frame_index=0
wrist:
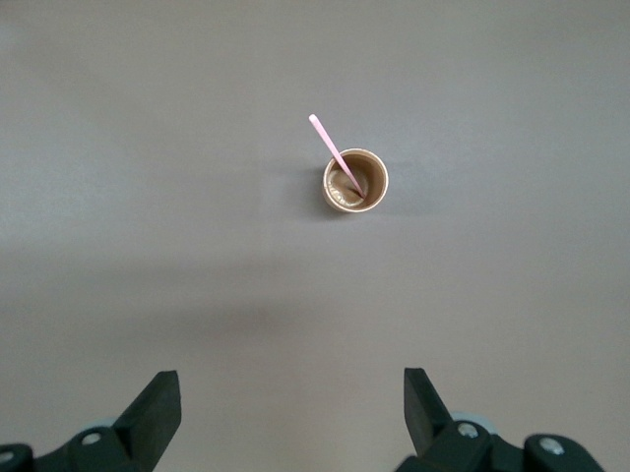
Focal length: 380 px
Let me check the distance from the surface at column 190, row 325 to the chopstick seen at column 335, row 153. ~36.5 centimetres
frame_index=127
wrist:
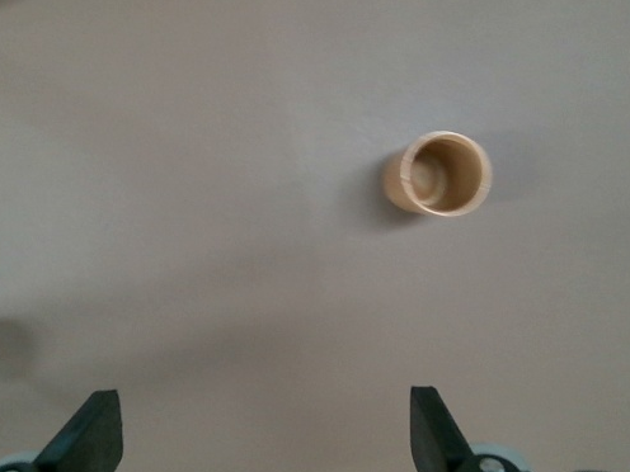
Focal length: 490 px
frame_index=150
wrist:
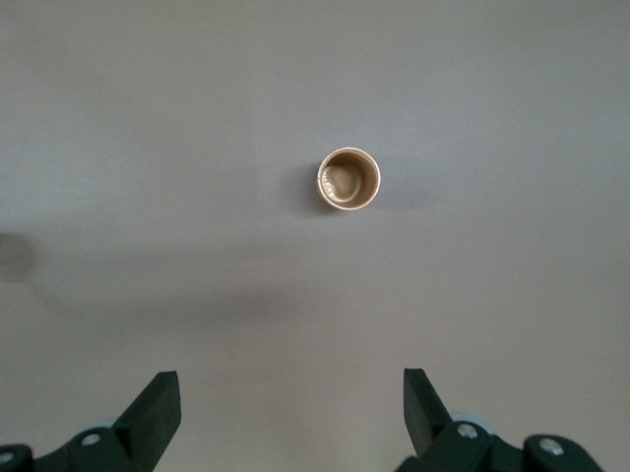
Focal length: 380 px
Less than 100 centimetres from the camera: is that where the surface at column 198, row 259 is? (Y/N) Y
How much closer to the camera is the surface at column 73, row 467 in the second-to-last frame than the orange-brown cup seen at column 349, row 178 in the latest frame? 47.4 centimetres
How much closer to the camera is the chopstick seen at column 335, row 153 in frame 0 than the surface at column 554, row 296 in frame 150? 16.8 centimetres
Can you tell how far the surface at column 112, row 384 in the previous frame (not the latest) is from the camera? ~60.6 centimetres
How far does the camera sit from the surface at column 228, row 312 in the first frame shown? ~61.1 centimetres
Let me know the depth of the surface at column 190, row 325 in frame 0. ~61.2 centimetres
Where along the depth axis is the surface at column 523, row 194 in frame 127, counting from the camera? ~58.9 centimetres
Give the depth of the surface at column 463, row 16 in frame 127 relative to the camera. ~57.1 centimetres
